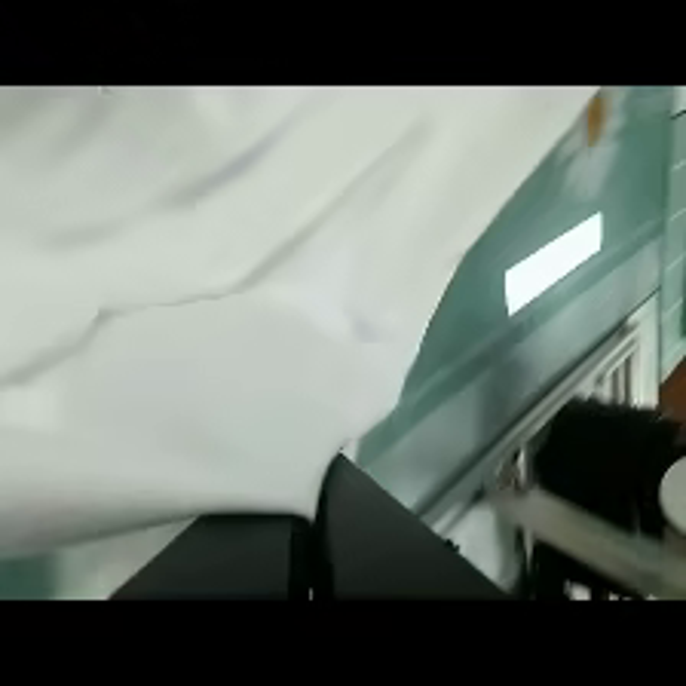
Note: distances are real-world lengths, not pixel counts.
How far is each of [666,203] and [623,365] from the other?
172 mm

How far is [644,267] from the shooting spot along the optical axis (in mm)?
724

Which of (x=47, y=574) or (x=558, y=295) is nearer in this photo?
(x=47, y=574)

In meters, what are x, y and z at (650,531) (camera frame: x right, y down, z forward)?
(0.224, 0.120, 0.498)

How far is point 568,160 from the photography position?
543 mm

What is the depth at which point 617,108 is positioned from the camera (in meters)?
0.601

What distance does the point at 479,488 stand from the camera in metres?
0.514

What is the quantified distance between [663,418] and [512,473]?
121mm

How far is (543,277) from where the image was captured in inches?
21.64

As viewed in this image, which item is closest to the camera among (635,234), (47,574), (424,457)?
(47,574)

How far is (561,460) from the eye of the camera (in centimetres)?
55.9

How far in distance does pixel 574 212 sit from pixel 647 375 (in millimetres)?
286

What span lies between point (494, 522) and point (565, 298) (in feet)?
0.624

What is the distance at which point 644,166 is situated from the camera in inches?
26.30

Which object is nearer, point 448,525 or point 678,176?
point 448,525

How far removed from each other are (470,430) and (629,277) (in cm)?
30.4

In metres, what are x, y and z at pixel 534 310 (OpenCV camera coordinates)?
(0.160, -0.033, 0.548)

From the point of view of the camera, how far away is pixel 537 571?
0.566m

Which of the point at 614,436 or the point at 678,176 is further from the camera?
the point at 678,176

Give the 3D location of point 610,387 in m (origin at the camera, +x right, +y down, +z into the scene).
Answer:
(0.271, 0.030, 0.685)

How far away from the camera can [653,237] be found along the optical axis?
0.727 m

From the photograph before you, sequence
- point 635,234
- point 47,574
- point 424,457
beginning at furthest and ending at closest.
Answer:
point 635,234 → point 424,457 → point 47,574

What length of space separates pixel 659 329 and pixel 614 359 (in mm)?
153
